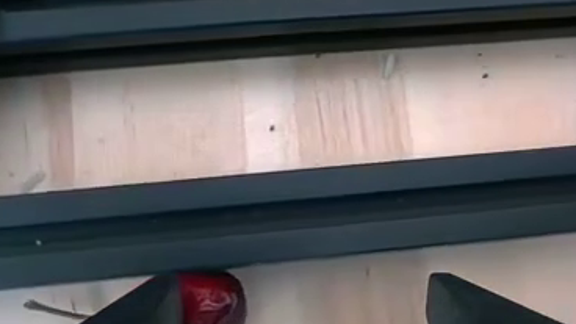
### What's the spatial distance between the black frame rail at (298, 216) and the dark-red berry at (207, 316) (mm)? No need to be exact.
30 millimeters

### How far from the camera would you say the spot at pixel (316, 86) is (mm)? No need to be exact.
139 millimeters

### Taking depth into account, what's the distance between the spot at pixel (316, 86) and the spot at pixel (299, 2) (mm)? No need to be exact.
24 millimeters

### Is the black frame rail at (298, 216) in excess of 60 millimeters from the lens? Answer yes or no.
yes

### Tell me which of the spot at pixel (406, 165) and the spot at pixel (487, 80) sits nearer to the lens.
the spot at pixel (406, 165)

